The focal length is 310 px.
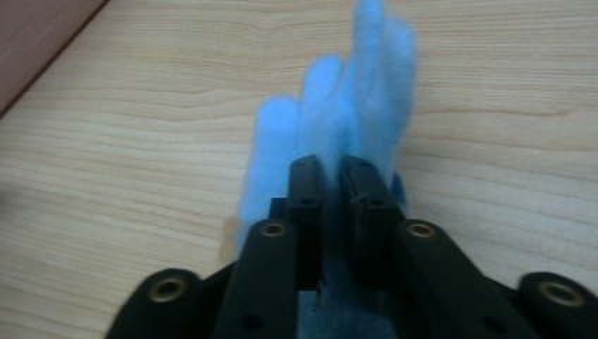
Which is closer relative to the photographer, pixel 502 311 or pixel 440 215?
pixel 502 311

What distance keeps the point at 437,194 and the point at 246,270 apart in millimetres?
80

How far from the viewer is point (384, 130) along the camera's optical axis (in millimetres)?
95

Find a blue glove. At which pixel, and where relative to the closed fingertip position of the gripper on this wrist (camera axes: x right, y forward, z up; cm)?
(339,119), offset (0.4, -1.4, 2.2)

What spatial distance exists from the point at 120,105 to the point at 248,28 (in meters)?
0.087

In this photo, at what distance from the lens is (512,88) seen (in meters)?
0.124

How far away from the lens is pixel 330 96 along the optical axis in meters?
0.107

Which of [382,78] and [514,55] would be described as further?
[514,55]

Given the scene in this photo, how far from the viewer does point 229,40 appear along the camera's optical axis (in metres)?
0.182

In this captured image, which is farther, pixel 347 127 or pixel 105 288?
pixel 105 288

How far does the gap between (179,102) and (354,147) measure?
0.110 meters

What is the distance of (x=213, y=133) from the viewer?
14.8cm

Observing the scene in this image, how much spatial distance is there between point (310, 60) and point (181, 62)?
80 mm

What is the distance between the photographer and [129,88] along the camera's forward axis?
181mm

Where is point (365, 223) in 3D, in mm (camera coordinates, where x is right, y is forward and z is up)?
(16, 73, -13)

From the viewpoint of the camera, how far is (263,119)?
0.129m

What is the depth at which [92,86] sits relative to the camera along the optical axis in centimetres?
19.0

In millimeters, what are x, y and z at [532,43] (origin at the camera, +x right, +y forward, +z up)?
(102, 133, 55)
